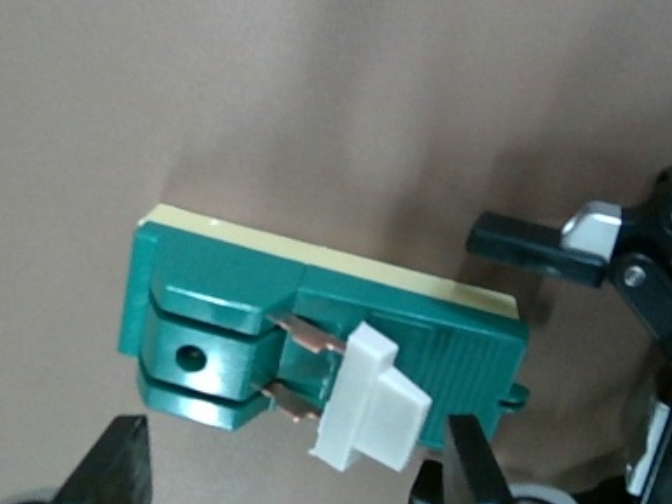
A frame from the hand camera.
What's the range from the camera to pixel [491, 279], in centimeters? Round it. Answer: 21 cm
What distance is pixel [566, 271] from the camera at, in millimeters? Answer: 165 mm
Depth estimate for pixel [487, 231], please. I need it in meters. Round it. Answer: 0.17 m
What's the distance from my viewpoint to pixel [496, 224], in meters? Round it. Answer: 0.17 m
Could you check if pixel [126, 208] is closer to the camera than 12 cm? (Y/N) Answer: N
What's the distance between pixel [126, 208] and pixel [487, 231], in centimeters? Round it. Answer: 12 cm
